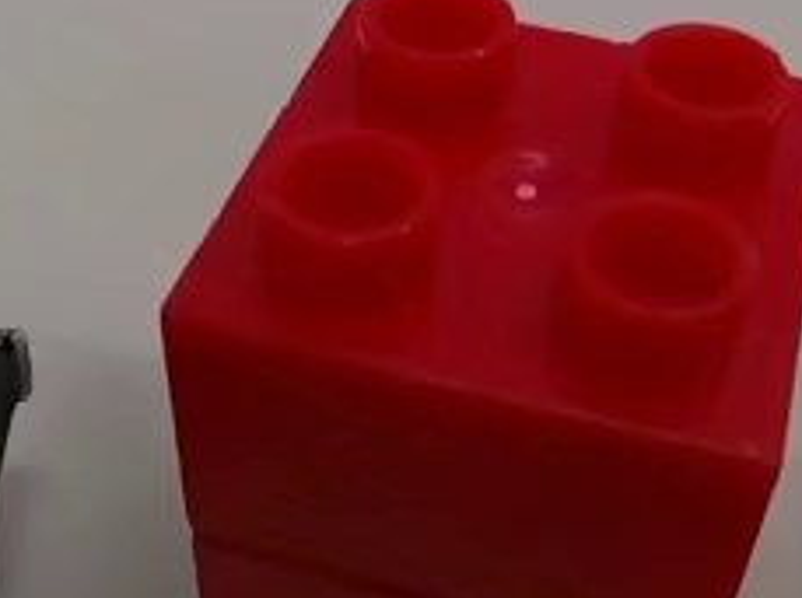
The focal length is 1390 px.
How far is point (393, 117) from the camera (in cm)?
8.4
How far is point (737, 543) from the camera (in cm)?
7.0
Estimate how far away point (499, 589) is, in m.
0.077
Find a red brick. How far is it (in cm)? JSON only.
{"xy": [502, 407], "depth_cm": 6.8}
